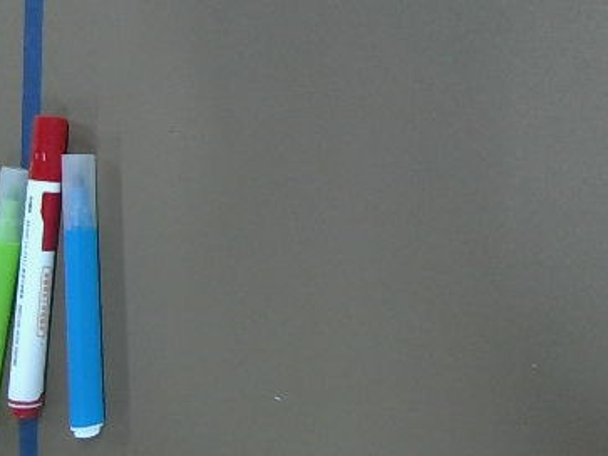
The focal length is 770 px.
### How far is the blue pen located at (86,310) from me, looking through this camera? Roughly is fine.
Maybe 0.37 meters.

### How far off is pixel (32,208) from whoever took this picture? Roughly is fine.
Roughly 0.37 meters from the viewpoint.

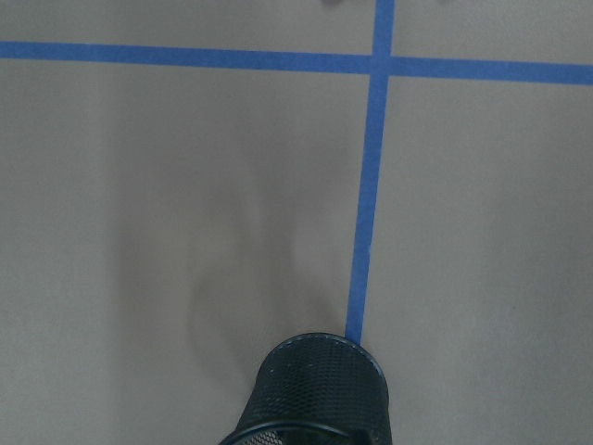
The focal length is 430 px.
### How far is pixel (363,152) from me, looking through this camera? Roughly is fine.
Maybe 0.24 meters.

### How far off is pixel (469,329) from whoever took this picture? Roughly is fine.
Roughly 0.25 meters from the viewpoint.

